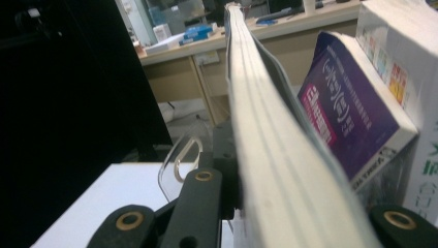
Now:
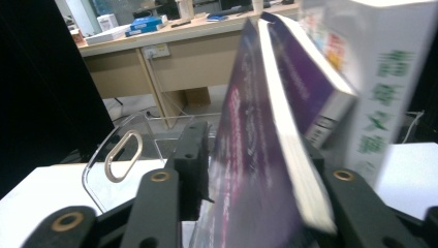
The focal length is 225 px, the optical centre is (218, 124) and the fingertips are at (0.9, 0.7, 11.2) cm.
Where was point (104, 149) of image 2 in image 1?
[173, 153]
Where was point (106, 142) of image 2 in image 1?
[175, 147]
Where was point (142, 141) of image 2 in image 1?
[202, 146]
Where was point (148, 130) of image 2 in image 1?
[206, 136]
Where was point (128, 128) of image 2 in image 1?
[191, 135]
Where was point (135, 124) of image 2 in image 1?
[197, 131]
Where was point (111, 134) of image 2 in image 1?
[178, 141]
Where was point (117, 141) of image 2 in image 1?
[183, 146]
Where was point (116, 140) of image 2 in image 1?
[182, 145]
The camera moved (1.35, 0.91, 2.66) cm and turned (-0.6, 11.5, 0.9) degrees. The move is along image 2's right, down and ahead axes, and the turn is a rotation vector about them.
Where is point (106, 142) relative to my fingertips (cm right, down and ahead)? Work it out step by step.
In image 1: (175, 147)
Lens distortion: small
Corrected for the turn = (175, 147) rotated by (0.6, -11.5, -0.9) degrees = (126, 147)
Shift in x = 126 − 106 = 20 px
Pixels from centre = 126 − 218 = -92 px
Depth = (focal length × move right − pixels from centre × move ahead) / shift = (225 × 1.35 − (-92) × 2.66) / 20 = (303.75 − (-244.72)) / 20 = 548.47 / 20 = 27.4 cm
Right of the camera = (x − centre x) × depth / focal length = (106 − 218) × 27.4 / 225 = -13.6 cm
Down from the camera = (y − centre y) × depth / focal length = (142 − 124) × 27.4 / 225 = 2.2 cm
From the fingertips = (right, down, depth) − fingertips = (-13.6, 2.2, 27.4) − (0.9, 0.7, 11.2) = (-14.5, 1.5, 16.2) cm
Between the fingers? no
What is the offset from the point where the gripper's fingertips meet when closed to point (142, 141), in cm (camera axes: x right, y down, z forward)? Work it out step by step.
In image 1: (202, 146)
Lens distortion: small
Corrected for the turn = (202, 146) rotated by (0.6, -11.5, -0.9) degrees = (156, 145)
Shift in x = 156 − 142 = 14 px
Pixels from centre = 156 − 218 = -62 px
Depth = (focal length × move right − pixels from centre × move ahead) / shift = (225 × 1.35 − (-62) × 2.66) / 14 = (303.75 − (-164.92)) / 14 = 468.67 / 14 = 33.5 cm
Right of the camera ≈ -11.5 cm
Down from the camera ≈ 2.5 cm
From the fingertips = (right, down, depth) − fingertips = (-11.5, 2.5, 33.5) − (0.9, 0.7, 11.2) = (-12.4, 1.8, 22.3) cm
Between the fingers? no
